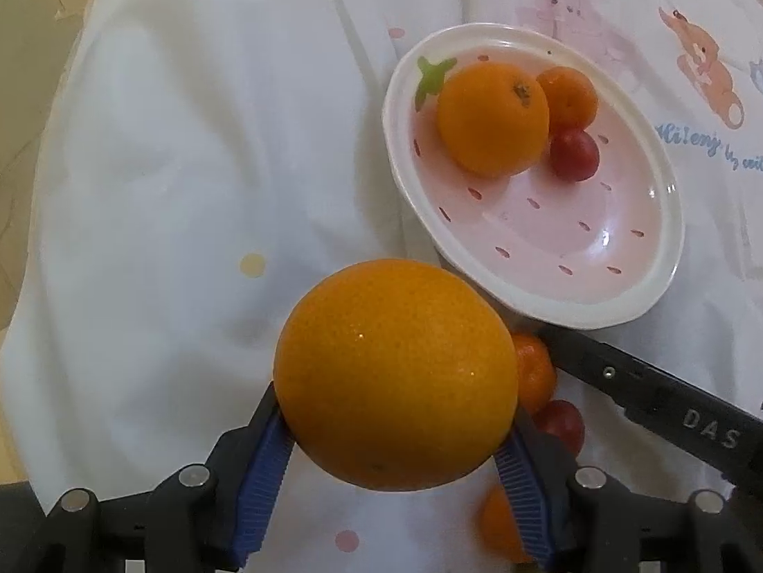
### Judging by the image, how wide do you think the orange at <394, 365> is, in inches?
Roughly 2.2 inches.

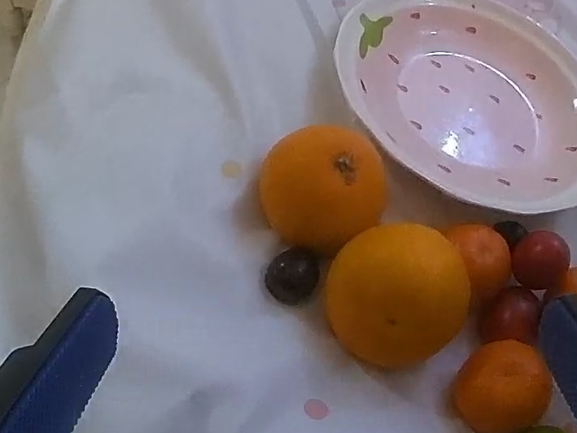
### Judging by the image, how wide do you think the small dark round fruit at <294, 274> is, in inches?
Roughly 1.1 inches.

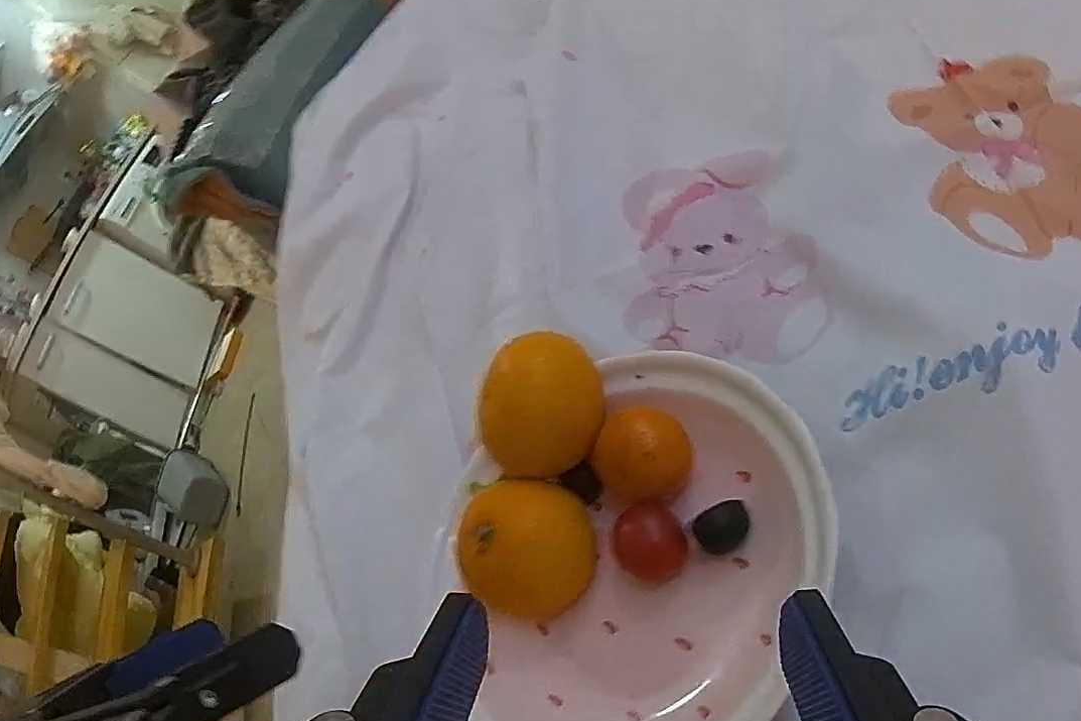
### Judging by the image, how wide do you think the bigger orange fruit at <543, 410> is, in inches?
Roughly 2.1 inches.

